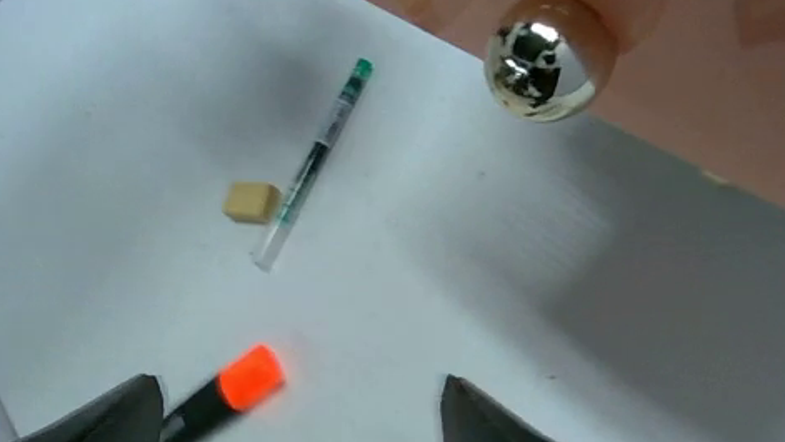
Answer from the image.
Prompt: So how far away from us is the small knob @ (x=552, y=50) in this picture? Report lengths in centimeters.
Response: 11.2 centimeters

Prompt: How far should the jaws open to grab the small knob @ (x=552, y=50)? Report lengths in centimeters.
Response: 2.1 centimeters

